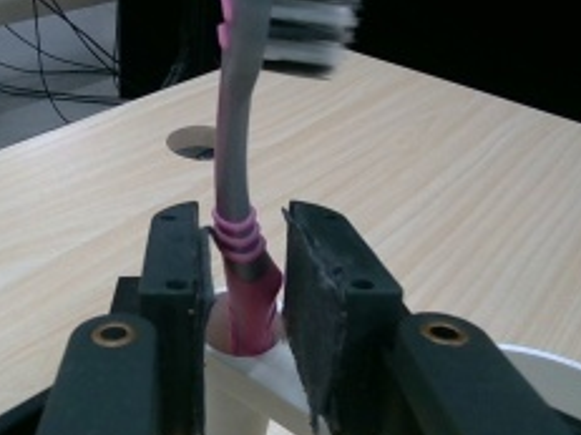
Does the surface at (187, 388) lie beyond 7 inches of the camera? No
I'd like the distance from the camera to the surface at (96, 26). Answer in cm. It's about 166.2 centimetres away.
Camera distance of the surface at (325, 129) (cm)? The camera is 41.6 centimetres from the surface at (325, 129).
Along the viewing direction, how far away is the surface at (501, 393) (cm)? Its depth is about 6.3 centimetres.
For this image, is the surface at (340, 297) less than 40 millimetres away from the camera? No
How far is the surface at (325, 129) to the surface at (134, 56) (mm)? It's about 1088 millimetres.
